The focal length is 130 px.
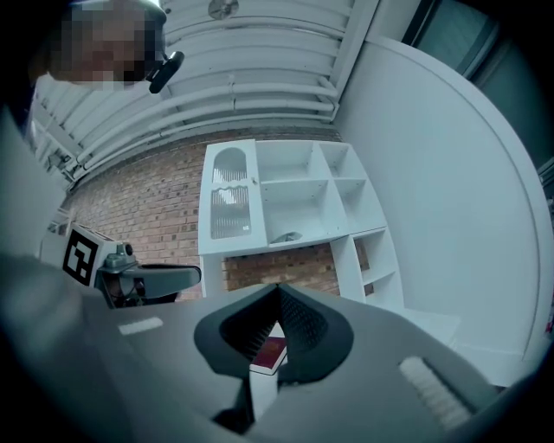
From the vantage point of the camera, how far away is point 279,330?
0.59 m

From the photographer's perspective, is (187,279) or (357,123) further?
(357,123)

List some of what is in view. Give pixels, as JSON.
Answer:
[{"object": "dark red book", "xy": [271, 353]}]

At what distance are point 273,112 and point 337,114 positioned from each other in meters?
0.78

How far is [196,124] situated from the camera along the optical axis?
1.01m

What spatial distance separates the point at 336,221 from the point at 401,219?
1.881ft

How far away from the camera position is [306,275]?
805 millimetres

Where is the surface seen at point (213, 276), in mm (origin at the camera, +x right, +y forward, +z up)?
(-320, 568, -281)

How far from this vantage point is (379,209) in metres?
0.68

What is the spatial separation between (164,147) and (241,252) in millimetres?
1552

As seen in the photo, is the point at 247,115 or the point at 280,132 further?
the point at 280,132

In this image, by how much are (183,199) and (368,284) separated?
5.005 ft

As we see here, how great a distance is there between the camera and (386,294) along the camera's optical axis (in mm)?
603

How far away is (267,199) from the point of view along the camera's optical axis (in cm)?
79.4

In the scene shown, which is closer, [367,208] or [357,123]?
[367,208]

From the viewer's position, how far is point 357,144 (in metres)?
1.07

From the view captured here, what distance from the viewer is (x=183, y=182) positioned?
0.95 m

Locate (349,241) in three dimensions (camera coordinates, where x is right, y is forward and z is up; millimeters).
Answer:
(350, 603, -115)
